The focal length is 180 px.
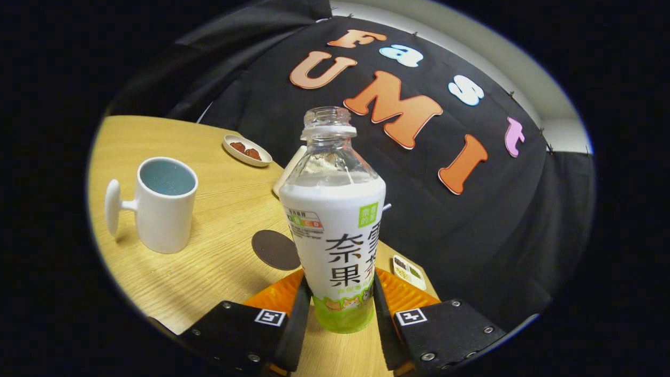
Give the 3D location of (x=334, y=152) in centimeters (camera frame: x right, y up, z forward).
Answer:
(0.0, 2.0, 8.6)

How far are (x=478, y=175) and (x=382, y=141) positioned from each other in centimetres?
44.9

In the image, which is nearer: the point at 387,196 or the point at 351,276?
the point at 351,276

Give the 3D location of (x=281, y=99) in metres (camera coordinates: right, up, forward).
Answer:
(-0.250, 0.474, 0.693)

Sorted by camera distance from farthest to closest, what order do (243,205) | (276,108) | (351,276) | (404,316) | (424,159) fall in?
(276,108) > (424,159) > (243,205) > (351,276) > (404,316)

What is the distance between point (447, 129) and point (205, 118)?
1.292 meters

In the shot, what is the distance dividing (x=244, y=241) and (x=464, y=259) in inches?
34.82

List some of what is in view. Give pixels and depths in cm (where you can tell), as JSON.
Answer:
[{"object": "dark round coaster", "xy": [273, 248], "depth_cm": 25.7}, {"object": "small packet", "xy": [408, 271], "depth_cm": 43.7}, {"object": "light wooden table", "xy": [220, 211], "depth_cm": 26.3}, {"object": "bottle", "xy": [337, 233], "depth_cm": 7.7}, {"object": "white cup", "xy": [165, 206]}]

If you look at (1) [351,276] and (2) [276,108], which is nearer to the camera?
(1) [351,276]

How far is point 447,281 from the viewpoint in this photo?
62.4cm

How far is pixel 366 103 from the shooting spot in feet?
2.000

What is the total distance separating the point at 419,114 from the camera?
574 mm

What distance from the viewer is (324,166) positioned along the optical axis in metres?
0.081

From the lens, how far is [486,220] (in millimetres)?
564

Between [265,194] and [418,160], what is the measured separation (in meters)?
0.535

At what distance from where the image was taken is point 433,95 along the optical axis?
56.3 centimetres

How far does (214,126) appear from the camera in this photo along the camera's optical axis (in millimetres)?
780

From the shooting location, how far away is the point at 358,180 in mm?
77
